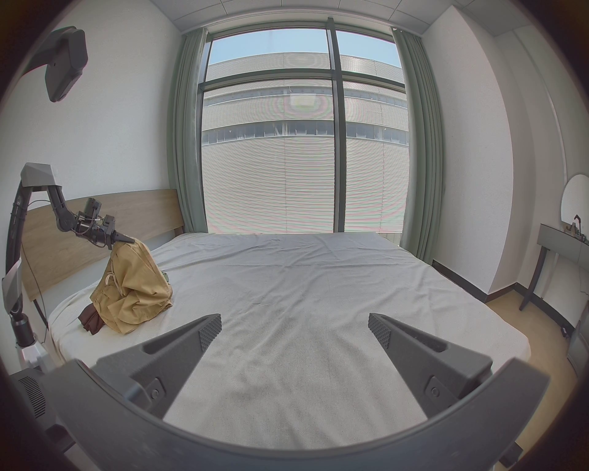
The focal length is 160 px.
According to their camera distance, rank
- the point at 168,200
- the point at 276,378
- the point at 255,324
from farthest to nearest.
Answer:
the point at 168,200
the point at 255,324
the point at 276,378

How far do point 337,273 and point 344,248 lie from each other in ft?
1.170

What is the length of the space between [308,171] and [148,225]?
151.3cm

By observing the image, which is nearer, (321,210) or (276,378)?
(276,378)

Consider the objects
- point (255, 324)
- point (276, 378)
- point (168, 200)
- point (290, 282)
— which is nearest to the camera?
point (276, 378)

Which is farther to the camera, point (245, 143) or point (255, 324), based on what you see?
point (245, 143)

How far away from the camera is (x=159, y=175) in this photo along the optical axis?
1.196 m

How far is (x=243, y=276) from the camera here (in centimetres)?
72.5

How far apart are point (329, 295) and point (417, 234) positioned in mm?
1385

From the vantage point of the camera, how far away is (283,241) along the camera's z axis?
4.038 ft

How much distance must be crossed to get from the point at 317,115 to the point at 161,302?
1847 mm

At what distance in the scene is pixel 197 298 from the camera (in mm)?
552

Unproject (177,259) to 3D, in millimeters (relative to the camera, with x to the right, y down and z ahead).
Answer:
(-753, 153, 880)

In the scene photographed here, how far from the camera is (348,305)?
1.671ft

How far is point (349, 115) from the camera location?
1259 millimetres

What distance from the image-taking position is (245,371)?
0.292 meters

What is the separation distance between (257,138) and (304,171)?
575mm

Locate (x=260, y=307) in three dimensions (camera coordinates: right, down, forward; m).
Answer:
(-0.117, 0.251, 0.519)

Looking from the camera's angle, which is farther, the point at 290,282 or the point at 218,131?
the point at 218,131

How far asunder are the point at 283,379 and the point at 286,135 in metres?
1.714

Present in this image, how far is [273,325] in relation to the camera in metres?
0.440

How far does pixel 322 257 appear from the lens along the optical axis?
0.923 metres

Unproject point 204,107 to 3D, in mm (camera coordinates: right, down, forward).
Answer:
(-980, -1407, 1294)
